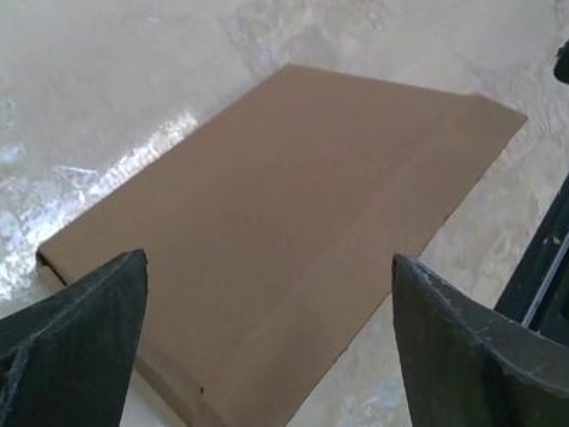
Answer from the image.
the surface at [192, 344] distance from lens: 21.2 cm
the surface at [213, 341] distance from viewpoint: 21.0 cm
camera range to the surface at [235, 219]: 25.8 cm
the surface at [158, 353] ↔ the surface at [213, 341] distance: 2.3 cm
